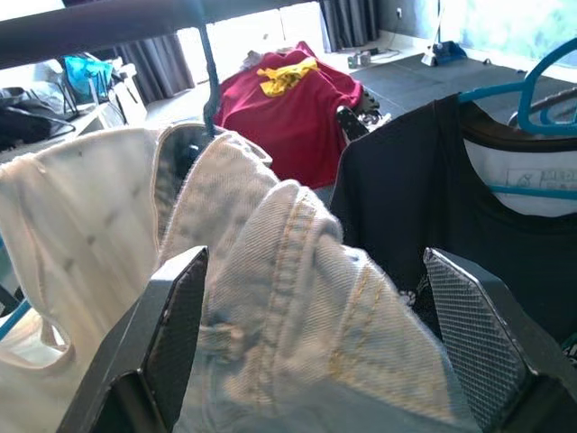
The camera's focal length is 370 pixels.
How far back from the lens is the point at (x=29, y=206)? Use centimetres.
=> 28.1 cm
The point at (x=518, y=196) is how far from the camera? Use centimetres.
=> 32.3 cm
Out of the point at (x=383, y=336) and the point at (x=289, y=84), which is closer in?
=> The point at (x=383, y=336)
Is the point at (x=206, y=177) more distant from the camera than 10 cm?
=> Yes
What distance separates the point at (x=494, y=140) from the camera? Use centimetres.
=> 31.6 cm
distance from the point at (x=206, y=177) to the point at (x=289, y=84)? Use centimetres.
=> 101.2 cm
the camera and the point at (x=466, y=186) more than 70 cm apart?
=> No
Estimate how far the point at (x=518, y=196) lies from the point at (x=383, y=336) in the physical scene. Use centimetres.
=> 27.3 cm
